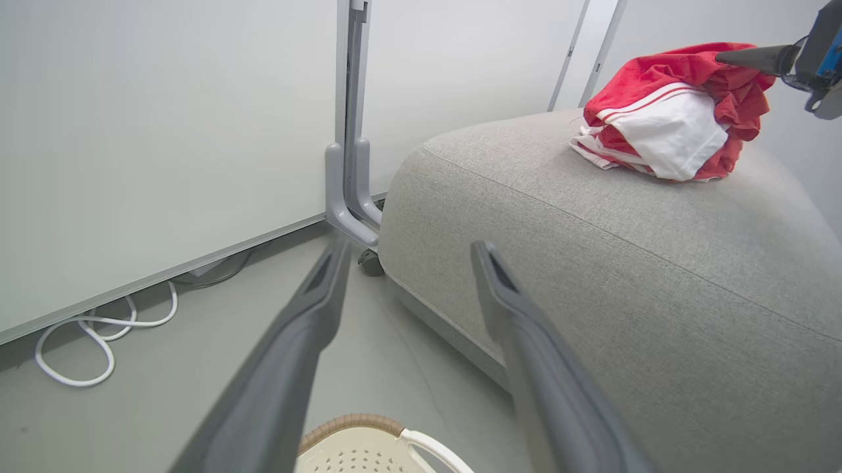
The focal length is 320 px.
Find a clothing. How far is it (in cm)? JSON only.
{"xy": [673, 113], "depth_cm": 33.6}
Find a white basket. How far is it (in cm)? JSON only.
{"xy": [360, 444], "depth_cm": 31.2}
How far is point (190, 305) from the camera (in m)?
0.567
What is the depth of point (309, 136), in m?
0.623
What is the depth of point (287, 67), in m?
0.531
